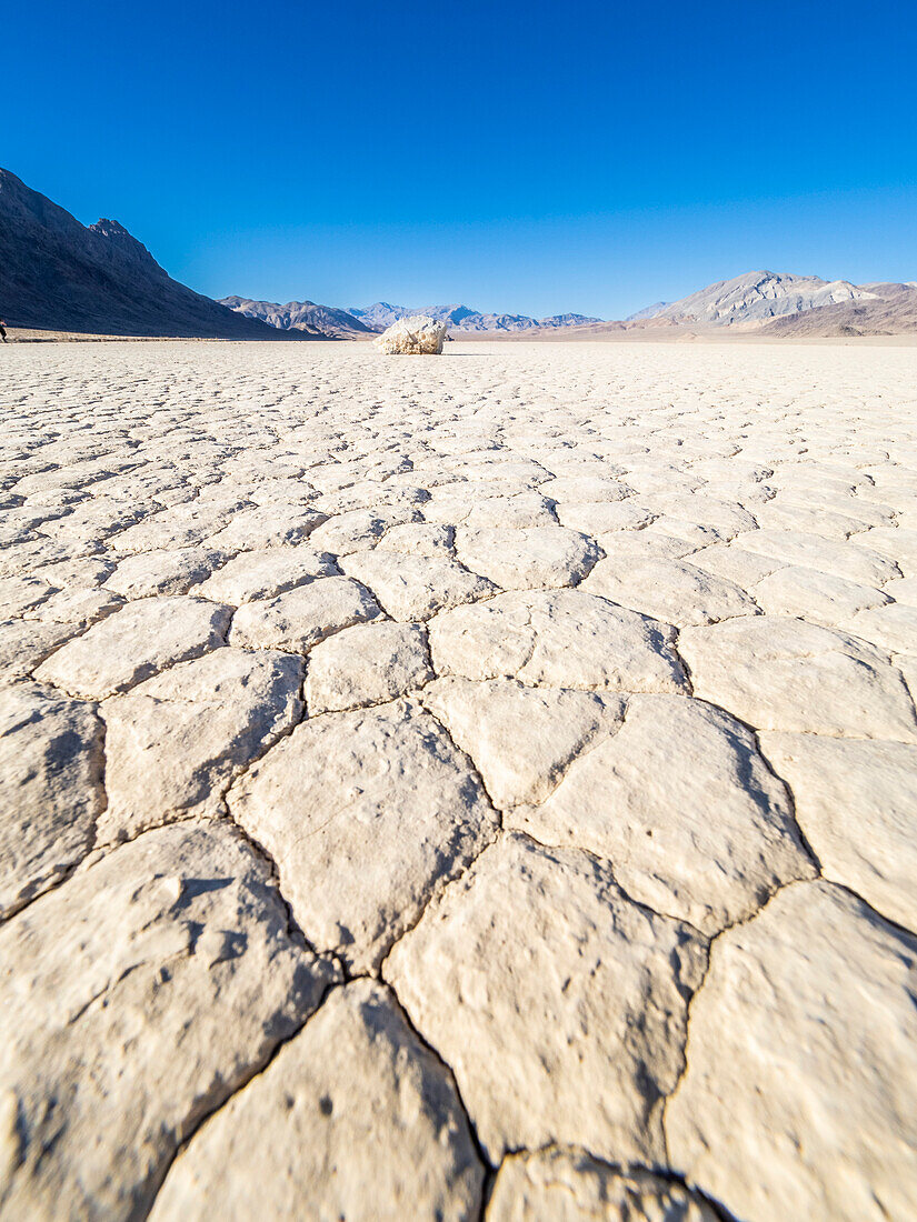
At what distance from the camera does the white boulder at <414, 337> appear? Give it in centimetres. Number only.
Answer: 289
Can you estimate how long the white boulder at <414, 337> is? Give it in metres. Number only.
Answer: 0.33
